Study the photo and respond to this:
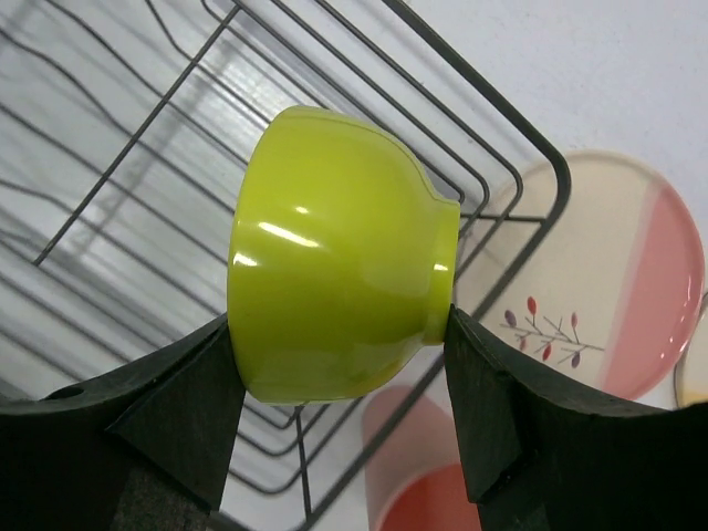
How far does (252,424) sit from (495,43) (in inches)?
13.16

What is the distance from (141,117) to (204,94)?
0.045 metres

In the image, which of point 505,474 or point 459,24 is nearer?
point 505,474

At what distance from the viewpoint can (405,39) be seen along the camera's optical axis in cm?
30.9

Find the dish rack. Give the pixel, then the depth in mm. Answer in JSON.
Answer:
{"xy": [165, 144], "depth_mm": 294}

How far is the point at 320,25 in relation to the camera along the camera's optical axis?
0.300 meters

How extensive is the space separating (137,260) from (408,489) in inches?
8.97

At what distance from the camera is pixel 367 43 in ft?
0.997

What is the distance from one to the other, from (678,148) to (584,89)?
9.6 centimetres

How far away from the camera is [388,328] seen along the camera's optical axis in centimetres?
12.4

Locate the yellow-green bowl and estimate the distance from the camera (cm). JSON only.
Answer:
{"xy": [331, 299], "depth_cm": 11.6}

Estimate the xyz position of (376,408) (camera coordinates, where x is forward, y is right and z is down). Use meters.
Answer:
(0.319, 0.010, 0.107)

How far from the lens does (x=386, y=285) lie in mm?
120

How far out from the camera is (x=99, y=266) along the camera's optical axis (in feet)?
0.970

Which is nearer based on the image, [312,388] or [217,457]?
[217,457]

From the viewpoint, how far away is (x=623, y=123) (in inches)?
13.35

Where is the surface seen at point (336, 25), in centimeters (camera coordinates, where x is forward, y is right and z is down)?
(30.2, -1.8, -16.6)

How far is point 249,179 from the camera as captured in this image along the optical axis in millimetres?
114

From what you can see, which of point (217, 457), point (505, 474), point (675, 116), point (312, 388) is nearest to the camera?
point (505, 474)
